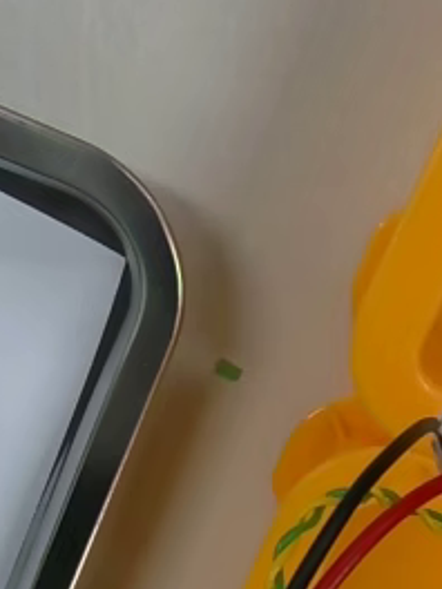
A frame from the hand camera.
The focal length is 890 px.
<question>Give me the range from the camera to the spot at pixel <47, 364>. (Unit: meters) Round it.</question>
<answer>roughly 0.26 m</answer>
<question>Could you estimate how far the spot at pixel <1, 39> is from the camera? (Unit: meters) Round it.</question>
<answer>roughly 0.25 m</answer>
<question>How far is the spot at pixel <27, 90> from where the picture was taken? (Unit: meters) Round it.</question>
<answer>roughly 0.25 m</answer>
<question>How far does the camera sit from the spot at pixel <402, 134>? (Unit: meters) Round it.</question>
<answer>roughly 0.25 m</answer>
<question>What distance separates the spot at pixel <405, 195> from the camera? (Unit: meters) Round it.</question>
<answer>roughly 0.25 m</answer>
